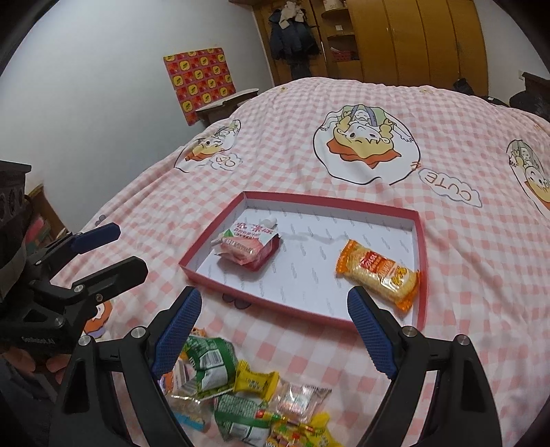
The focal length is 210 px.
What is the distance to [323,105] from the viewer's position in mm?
556

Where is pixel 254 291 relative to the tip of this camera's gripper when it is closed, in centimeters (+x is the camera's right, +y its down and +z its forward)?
(-2.5, 3.4, 11.1)

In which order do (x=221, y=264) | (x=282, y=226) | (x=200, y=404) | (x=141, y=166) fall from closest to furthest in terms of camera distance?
(x=200, y=404)
(x=221, y=264)
(x=282, y=226)
(x=141, y=166)

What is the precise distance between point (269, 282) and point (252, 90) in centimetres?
220.1

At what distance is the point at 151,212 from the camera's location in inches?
17.76

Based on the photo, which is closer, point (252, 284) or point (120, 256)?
point (252, 284)

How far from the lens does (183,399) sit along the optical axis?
5.30 inches

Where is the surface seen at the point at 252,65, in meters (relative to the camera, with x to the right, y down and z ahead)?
(-0.317, -2.325, 2.299)

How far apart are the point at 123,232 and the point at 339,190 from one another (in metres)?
0.49

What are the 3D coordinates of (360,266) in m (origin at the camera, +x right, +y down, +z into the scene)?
(0.091, 0.039, 0.213)

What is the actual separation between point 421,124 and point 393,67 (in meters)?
2.08

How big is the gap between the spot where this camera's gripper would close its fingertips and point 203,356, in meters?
0.11

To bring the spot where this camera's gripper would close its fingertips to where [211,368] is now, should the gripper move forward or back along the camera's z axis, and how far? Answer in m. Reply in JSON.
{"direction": "forward", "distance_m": 0.021}

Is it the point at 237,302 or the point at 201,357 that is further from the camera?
the point at 237,302

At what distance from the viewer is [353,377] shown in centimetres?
15.0

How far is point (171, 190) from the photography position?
0.50 meters

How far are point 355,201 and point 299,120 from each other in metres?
0.38

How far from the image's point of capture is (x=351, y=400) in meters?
0.14

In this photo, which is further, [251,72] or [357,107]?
[251,72]

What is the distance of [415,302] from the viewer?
174 millimetres

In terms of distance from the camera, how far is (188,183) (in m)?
0.51

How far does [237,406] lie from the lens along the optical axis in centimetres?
13.7

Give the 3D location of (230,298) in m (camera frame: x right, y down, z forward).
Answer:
(-0.053, 0.081, 0.239)

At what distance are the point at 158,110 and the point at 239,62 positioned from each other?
1421 millimetres

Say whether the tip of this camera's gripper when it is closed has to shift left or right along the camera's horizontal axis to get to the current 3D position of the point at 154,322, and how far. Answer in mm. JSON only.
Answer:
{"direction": "left", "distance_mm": 54}

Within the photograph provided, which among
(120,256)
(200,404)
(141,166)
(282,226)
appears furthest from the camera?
(141,166)

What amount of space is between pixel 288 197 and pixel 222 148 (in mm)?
396
